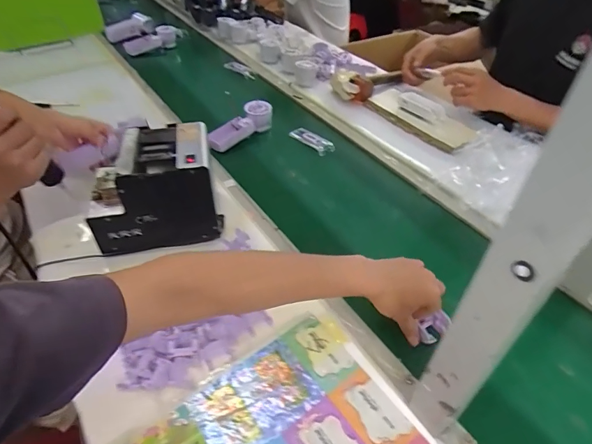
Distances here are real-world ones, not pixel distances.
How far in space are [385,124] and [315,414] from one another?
686mm

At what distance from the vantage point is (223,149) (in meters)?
0.840

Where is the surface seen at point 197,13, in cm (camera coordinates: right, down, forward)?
(-39.2, -82.7, 156.6)

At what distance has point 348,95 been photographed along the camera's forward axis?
0.993 metres

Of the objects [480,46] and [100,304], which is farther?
[480,46]

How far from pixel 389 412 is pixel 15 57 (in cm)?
153.9

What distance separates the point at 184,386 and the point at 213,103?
3.356 feet

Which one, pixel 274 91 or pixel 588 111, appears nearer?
pixel 588 111

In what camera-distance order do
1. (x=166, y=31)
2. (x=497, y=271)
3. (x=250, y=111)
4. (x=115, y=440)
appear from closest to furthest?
(x=497, y=271), (x=115, y=440), (x=250, y=111), (x=166, y=31)

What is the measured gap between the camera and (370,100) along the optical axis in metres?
0.982

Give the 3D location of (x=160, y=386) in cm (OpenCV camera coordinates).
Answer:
(-15.7, 19.0, 45.5)

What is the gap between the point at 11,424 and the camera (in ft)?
0.889

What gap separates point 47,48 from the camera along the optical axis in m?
1.294

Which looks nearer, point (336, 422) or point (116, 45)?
point (336, 422)

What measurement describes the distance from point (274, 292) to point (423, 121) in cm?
70.0

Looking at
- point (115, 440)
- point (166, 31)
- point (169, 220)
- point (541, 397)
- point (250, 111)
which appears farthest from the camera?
point (166, 31)

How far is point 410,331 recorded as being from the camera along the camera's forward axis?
0.512 meters

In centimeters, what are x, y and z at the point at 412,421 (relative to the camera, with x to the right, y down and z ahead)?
(12.7, 21.8, 43.1)

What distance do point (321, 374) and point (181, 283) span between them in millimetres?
222

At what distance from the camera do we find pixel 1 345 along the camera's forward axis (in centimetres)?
23.4

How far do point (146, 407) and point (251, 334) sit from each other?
0.144 meters

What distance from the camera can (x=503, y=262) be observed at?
26.6 cm

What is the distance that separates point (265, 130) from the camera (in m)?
0.932
